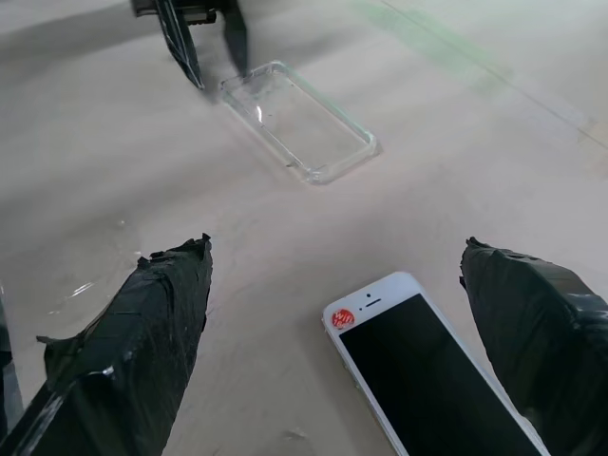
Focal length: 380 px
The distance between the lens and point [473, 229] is 224 mm.
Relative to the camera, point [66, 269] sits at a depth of 202 mm.
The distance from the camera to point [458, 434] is 160 mm.
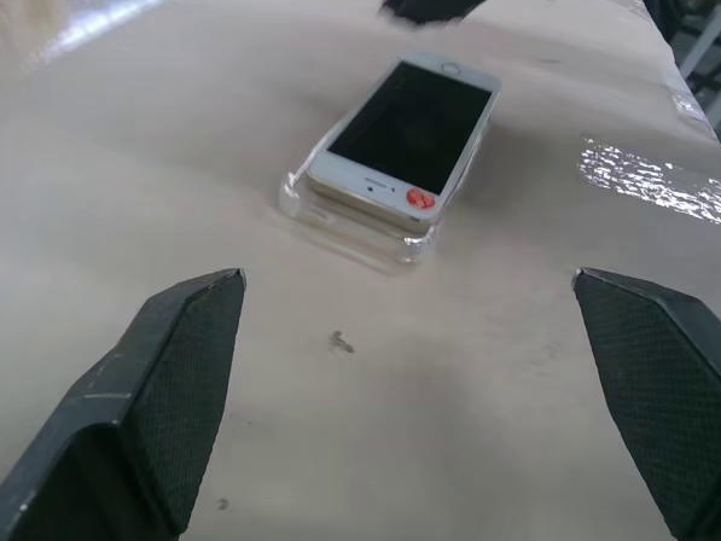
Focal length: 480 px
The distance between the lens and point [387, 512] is 109 mm.
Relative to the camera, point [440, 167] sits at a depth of 195 mm.
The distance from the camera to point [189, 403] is 71 mm.
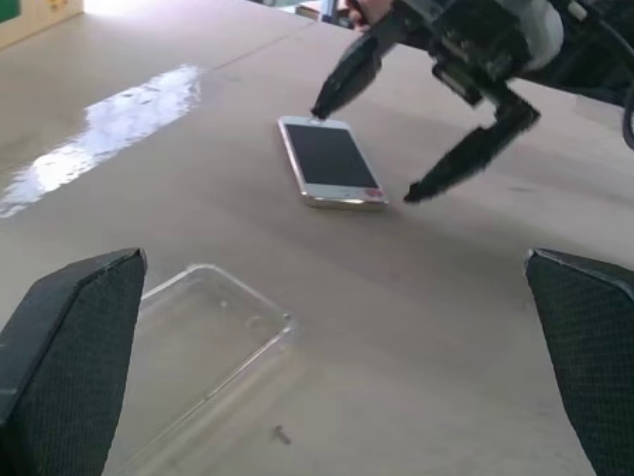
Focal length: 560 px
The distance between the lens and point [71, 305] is 69 mm.
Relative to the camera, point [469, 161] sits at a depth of 302 mm.
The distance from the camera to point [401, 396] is 228 mm.
